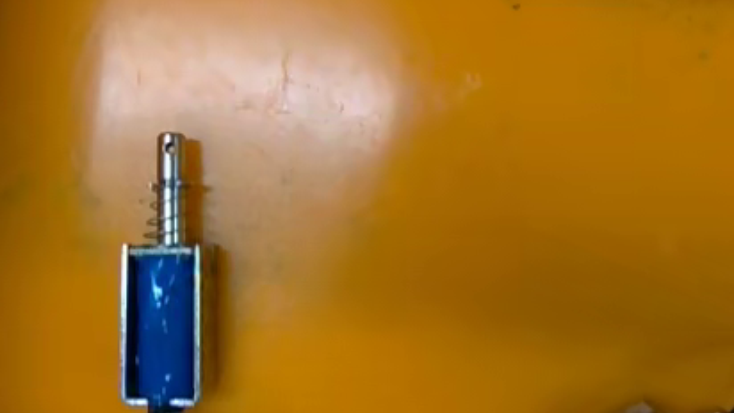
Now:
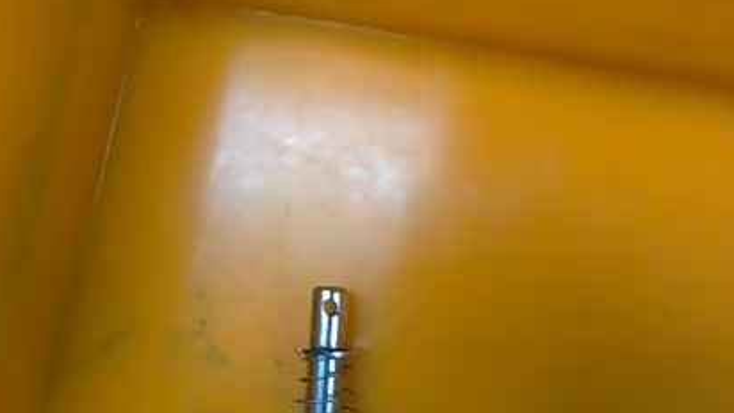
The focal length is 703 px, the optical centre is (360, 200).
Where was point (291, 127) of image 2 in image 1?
[137, 12]
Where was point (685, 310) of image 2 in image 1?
[452, 133]
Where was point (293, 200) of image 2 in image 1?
[143, 71]
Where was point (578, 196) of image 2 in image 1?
[366, 50]
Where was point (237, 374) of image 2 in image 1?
[110, 212]
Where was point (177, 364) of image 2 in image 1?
[62, 209]
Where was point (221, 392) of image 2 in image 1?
[99, 227]
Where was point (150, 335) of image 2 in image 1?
[39, 188]
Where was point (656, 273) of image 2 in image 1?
[429, 106]
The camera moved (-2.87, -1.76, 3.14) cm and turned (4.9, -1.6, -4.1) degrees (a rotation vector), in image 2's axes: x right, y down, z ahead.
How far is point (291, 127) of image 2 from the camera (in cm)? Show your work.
Match in image 1: (137, 12)
Lens distortion: small
Corrected for the turn = (137, 12) rotated by (-4.9, 1.6, 4.1) degrees = (174, 62)
Parallax in x = 174 − 291 = -117 px
Pixels from centre = 174 − 360 = -186 px
Depth = (focal length × move right − pixels from centre × move ahead) ÷ parallax = (703 × (-2.87) − (-186) × 3.14) ÷ (-117) = (-2017.61 − (-584.04)) ÷ (-117) = -1433.57 ÷ (-117) = 12.3 cm
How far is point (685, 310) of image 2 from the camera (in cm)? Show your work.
Match in image 1: (452, 133)
Lens distortion: small
Corrected for the turn = (452, 133) rotated by (-4.9, 1.6, 4.1) degrees = (474, 201)
Parallax in x = 474 − 685 = -211 px
Pixels from centre = 474 − 360 = 114 px
Depth = (focal length × move right − pixels from centre × move ahead) ÷ parallax = (703 × (-2.87) − 114 × 3.14) ÷ (-211) = (-2017.61 − 357.96) ÷ (-211) = -2375.57 ÷ (-211) = 11.3 cm
